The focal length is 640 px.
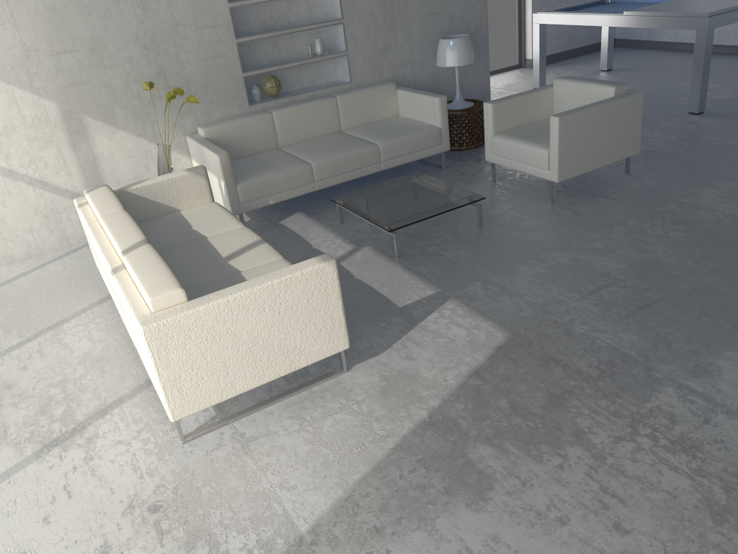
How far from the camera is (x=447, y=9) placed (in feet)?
18.6

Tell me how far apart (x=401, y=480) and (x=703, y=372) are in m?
1.33

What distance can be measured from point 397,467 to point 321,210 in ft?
9.00

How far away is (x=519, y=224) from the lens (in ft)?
13.5

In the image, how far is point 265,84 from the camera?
5.17 meters

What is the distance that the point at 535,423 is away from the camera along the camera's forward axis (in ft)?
8.07

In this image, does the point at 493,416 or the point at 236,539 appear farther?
the point at 493,416

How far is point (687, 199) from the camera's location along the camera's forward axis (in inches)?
163

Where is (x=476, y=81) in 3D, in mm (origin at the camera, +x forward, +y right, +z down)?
(6094, 1027, -1859)

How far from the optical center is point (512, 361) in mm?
2830

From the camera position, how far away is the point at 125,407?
2.87m

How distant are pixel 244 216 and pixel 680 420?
3.39 m

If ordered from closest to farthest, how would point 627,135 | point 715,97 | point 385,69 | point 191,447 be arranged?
1. point 191,447
2. point 627,135
3. point 385,69
4. point 715,97

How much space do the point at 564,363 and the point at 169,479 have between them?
1.69m

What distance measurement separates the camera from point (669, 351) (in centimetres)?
275

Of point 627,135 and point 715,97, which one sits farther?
point 715,97

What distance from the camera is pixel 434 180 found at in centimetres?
447

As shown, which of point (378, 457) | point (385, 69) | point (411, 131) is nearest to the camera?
point (378, 457)

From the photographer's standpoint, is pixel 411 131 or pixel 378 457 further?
pixel 411 131

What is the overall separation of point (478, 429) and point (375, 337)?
2.72ft

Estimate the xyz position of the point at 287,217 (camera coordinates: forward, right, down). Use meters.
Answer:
(4.72, -0.60, -0.44)

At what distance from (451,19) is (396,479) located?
462 centimetres

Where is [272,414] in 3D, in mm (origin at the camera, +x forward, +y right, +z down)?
(2705, -410, 581)
